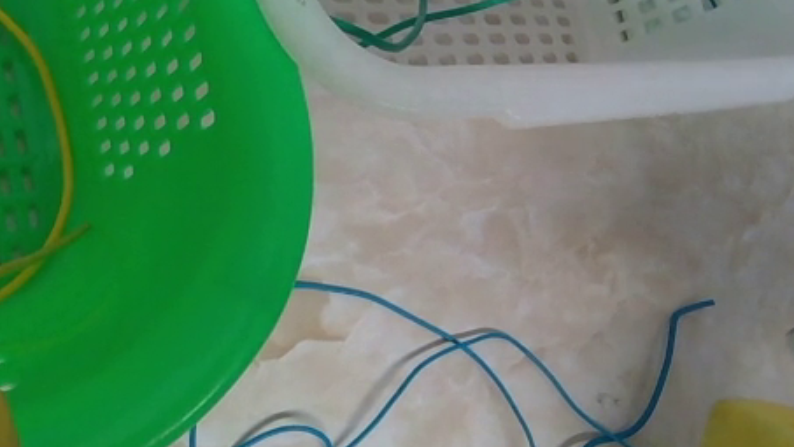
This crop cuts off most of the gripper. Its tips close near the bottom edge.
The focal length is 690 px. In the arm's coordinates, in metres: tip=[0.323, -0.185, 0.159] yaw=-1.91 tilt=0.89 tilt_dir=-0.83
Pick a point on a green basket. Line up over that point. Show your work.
Green basket: pixel (225, 190)
Going straight down, the gripper lands at: (230, 417)
Gap right in the image ≈ -0.002 m
Gap up in the image ≈ 0.047 m
Image right, in the arm's axes = (cos(yaw), sin(yaw)) = (cos(-1.91), sin(-1.91)) = (-0.333, -0.943)
Image up, in the arm's axes = (-sin(yaw), cos(yaw)) = (0.943, -0.333)
Move = gap right × image right + gap up × image up = -0.002 × (-0.333, -0.943) + 0.047 × (0.943, -0.333) = (0.045, -0.014) m
New position = tip + move = (0.323, -0.185) + (0.045, -0.014) = (0.368, -0.199) m
Distance to move = √(0.045² + (-0.014)²) = 0.047 m
Already lined up (within 0.02 m)? 0.047 ≥ 0.02, so no
